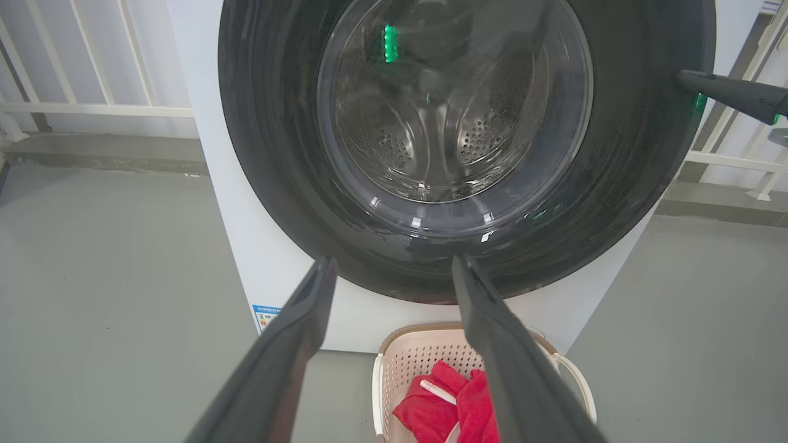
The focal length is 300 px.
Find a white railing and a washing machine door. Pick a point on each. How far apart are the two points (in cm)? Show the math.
White railing: pixel (95, 109), depth ≈ 100.9 cm
Washing machine door: pixel (620, 184), depth ≈ 32.1 cm
Offset across the image ≈ 134.7 cm
Depth offset = 100.9 - 32.1 = 68.8 cm
Total distance = √(offset across the image² + depth offset²) = √(134.7² + 68.8²) = 151.3 cm
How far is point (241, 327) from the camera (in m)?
0.620
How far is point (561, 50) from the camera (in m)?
0.286
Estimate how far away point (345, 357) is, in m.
0.573
